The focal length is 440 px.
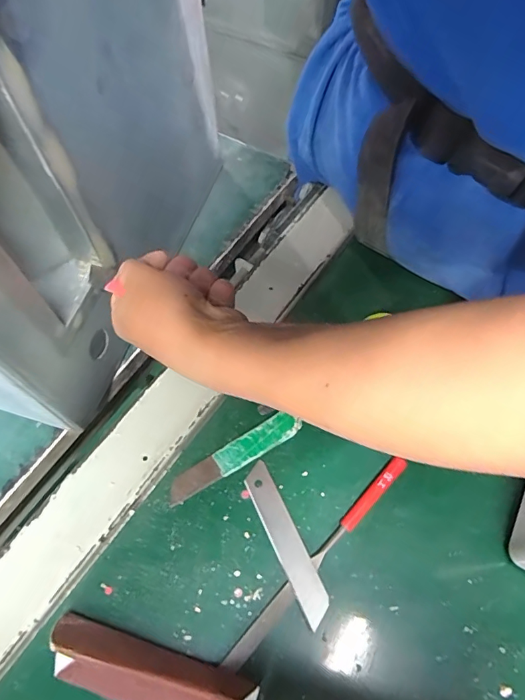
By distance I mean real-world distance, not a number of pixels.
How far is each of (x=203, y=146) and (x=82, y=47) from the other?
171mm

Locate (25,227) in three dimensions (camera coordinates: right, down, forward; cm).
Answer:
(-14.4, -7.4, 27.5)

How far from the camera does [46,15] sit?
8.19 inches

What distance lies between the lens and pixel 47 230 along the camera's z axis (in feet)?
0.928

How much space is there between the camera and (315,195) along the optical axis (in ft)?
1.384

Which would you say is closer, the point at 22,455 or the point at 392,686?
the point at 392,686

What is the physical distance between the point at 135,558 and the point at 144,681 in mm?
69

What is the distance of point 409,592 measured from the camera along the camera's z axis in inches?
10.53

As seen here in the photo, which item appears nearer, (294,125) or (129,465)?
(129,465)

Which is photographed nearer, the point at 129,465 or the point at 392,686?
the point at 392,686

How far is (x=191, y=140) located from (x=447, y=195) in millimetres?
210

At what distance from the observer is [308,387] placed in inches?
6.99

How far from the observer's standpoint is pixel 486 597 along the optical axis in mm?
264

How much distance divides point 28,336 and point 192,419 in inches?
4.69

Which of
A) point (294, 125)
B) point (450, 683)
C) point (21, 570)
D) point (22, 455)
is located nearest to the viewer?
point (450, 683)

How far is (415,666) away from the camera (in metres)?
0.251

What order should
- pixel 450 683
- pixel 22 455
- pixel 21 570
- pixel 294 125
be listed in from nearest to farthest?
1. pixel 450 683
2. pixel 21 570
3. pixel 22 455
4. pixel 294 125

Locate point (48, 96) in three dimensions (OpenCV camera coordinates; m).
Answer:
(-0.103, -0.123, 0.221)

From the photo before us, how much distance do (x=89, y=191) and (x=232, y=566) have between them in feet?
0.804

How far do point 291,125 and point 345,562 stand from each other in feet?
1.244

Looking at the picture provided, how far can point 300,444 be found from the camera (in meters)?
0.314

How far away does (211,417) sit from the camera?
0.328 m

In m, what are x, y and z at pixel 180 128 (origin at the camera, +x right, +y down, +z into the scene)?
(-0.063, -0.171, 0.351)
